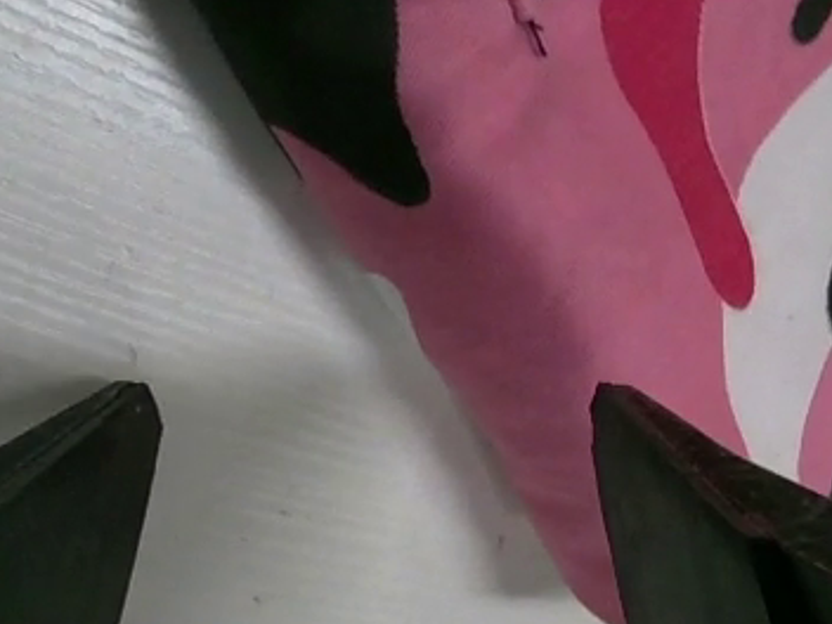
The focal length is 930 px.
Distance from the fingertips to the pink cloth at (639,74): 7.3 cm.
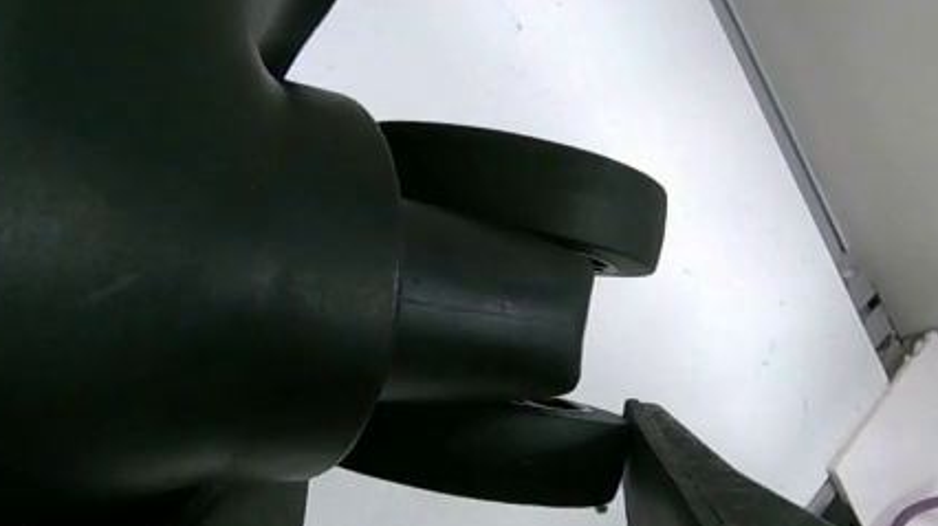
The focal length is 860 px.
Distance from the fingertips to the caster wheel: 4.2 cm.
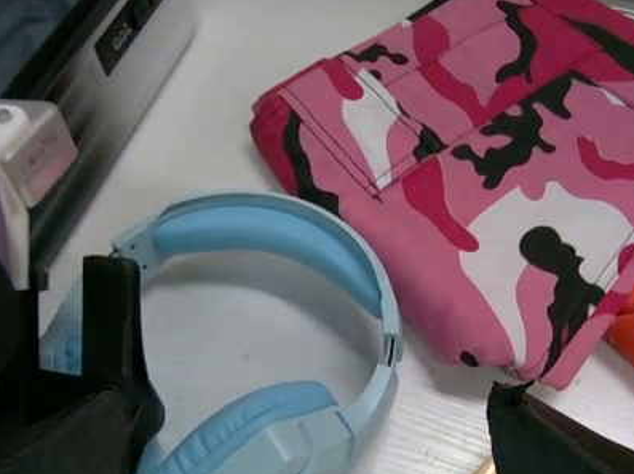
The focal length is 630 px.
Distance from the fingertips to the headphones at (246,444): 13.8 cm.
